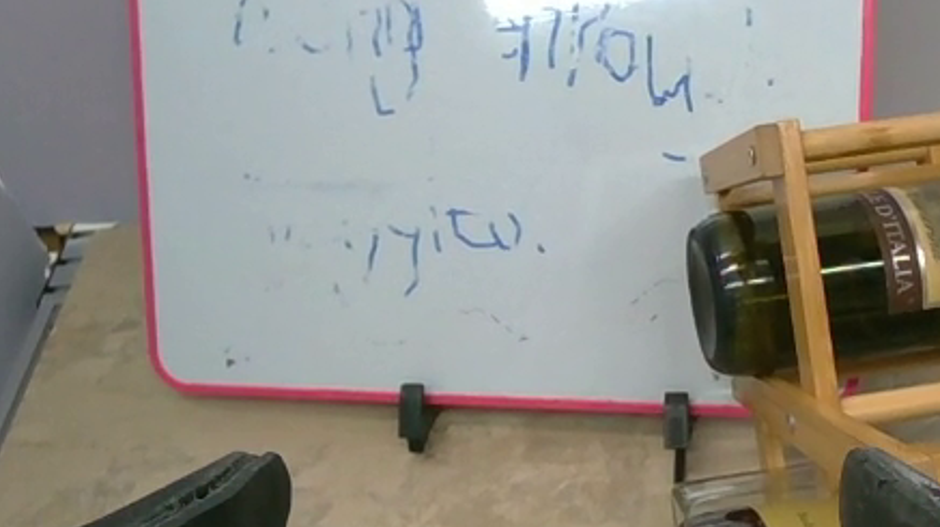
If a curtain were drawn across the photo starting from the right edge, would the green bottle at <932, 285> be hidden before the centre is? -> Yes.
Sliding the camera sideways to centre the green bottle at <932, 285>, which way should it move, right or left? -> Right.
